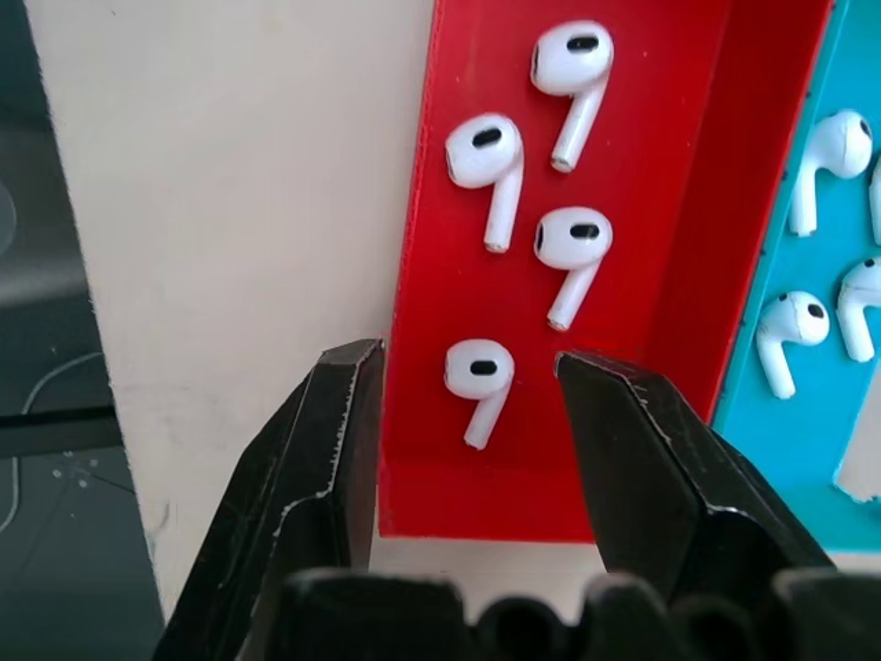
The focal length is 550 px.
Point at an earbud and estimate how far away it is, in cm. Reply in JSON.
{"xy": [573, 55], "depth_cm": 11.6}
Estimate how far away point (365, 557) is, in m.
0.073
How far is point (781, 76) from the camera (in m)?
0.113
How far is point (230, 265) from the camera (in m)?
0.133
